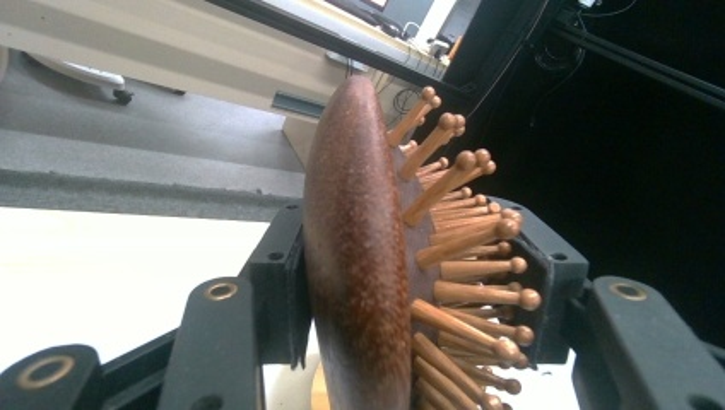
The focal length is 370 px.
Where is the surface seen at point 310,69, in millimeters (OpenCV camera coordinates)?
(-184, -482, 1320)

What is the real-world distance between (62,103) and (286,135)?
0.950 metres

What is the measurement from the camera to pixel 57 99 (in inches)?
54.13

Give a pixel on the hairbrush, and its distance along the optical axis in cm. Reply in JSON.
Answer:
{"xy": [359, 257], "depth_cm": 7.1}

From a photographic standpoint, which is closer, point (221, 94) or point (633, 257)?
point (633, 257)

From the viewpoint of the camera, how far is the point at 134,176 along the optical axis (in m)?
1.251

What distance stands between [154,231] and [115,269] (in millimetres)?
60

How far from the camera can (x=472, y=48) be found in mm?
1230

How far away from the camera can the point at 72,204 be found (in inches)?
41.65

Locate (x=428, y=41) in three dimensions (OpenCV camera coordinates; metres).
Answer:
(0.287, -0.702, 1.594)

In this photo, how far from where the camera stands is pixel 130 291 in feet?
0.830

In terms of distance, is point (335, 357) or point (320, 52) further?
point (320, 52)

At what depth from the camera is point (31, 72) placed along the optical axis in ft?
4.695

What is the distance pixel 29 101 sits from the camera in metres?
1.303

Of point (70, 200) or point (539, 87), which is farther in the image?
point (539, 87)

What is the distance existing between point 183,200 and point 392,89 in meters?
0.905

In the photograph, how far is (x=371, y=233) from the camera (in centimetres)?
7.2

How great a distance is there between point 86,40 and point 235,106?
100.4 centimetres
